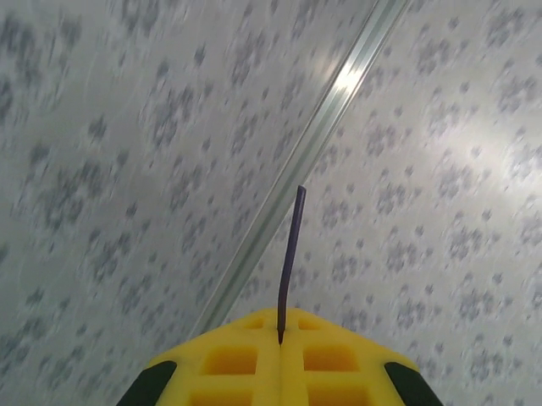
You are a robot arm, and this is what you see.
Of the spot at column 67, row 247 and the spot at column 173, row 210, the shallower in depth is the spot at column 67, row 247.
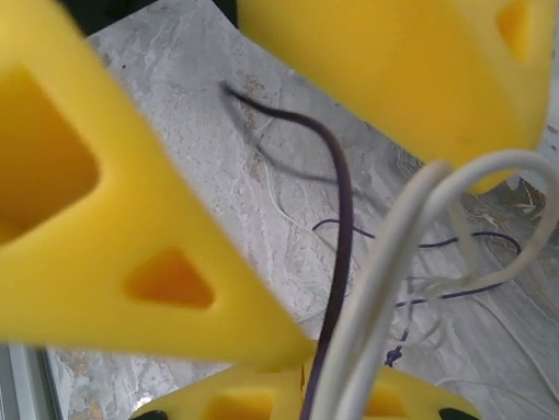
Of the spot at column 409, row 142 and the spot at column 476, row 247, the shallower in depth is the spot at column 409, row 142.
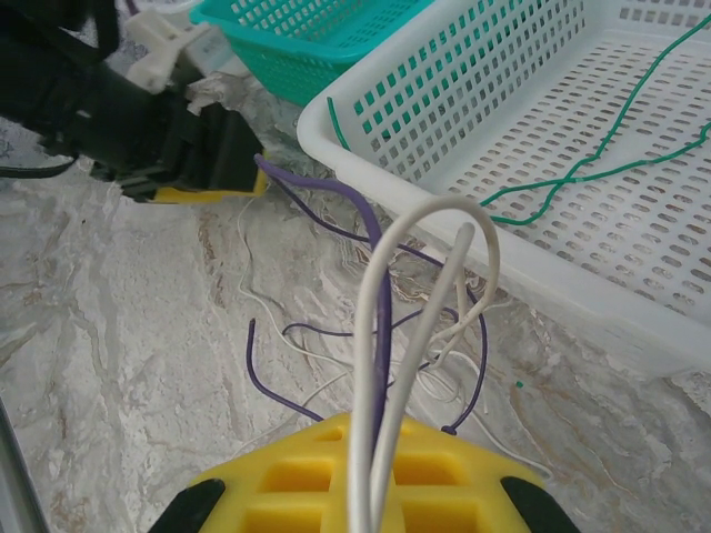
Of the spot at column 142, row 238 and the spot at column 469, row 100, the shallower in depth is the spot at column 469, row 100.
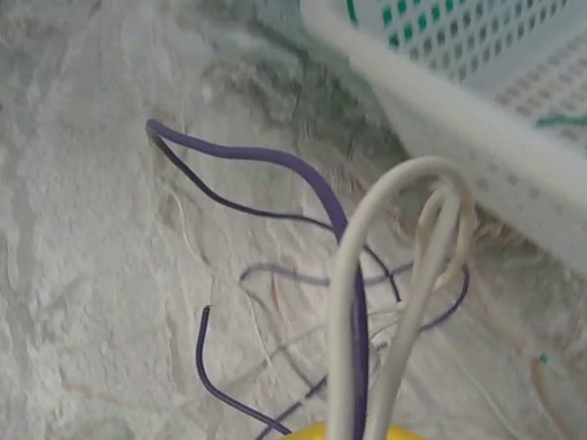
Of the spot at column 170, row 13 and the spot at column 250, row 214, the shallower in depth is the spot at column 250, row 214.
